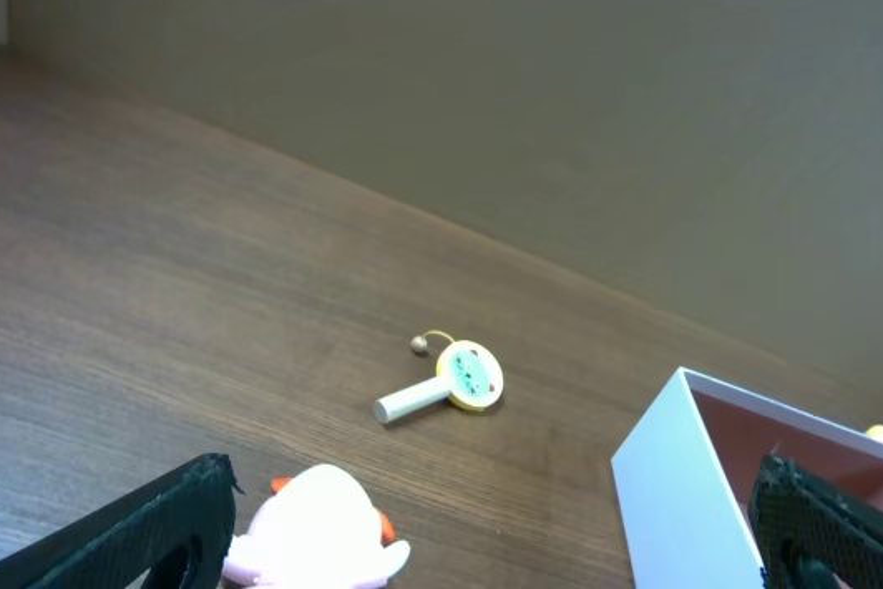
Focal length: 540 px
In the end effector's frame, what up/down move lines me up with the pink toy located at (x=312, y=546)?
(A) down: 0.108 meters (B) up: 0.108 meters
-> (A)
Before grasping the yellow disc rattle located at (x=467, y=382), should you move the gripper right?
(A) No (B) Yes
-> (A)
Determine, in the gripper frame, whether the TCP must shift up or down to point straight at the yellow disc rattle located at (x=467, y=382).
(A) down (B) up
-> (A)
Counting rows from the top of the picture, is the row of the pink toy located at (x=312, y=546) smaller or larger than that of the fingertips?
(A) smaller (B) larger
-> (B)
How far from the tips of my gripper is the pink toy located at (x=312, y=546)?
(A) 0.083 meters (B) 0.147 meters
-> (B)
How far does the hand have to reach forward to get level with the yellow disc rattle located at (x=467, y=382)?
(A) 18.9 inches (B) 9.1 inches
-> (B)
